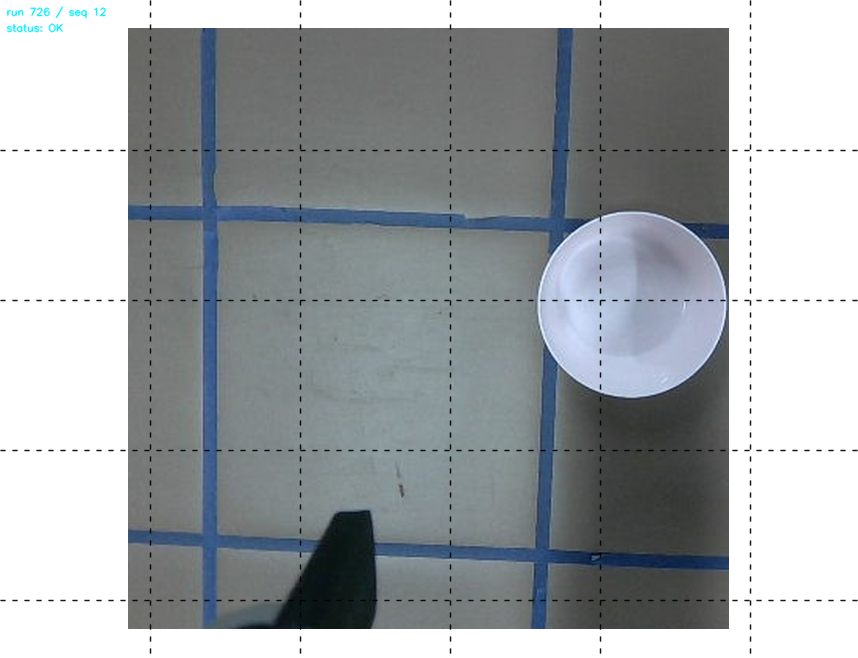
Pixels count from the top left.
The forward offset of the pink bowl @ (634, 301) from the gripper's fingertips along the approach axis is 34 centimeters.
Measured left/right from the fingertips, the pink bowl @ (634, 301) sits 5 centimeters to the right.
